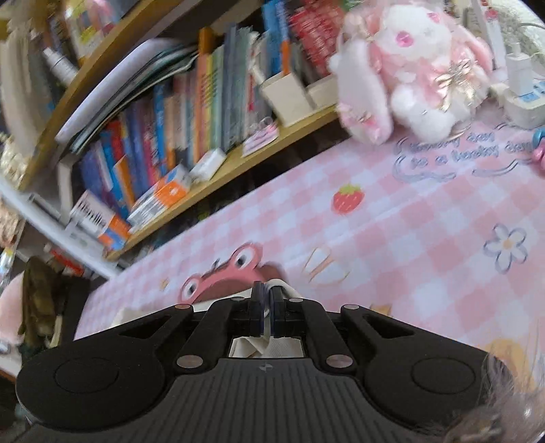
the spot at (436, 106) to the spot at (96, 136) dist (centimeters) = 54.5
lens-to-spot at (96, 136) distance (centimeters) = 39.6
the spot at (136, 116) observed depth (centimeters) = 38.0
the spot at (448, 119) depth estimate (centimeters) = 19.3
